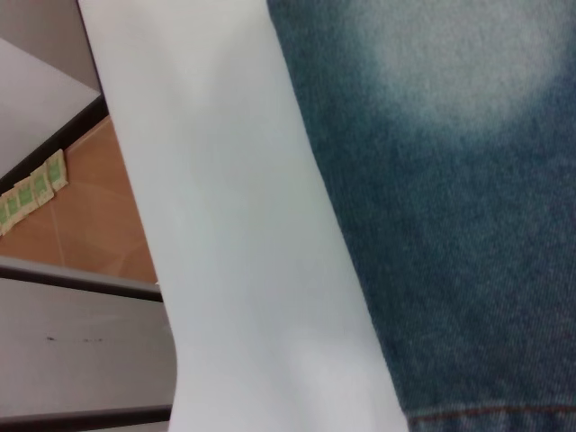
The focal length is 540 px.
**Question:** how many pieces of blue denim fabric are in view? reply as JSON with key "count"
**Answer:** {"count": 1}

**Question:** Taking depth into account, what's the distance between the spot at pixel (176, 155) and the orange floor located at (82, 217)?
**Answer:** 1229 millimetres

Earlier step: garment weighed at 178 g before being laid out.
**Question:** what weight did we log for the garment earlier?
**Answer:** 178 g

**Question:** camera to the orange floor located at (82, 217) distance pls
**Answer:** 1416 millimetres

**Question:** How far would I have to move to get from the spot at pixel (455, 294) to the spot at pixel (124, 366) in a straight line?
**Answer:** 437 millimetres

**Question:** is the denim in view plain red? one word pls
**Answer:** No

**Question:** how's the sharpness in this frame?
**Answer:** Soft, slightly blurry

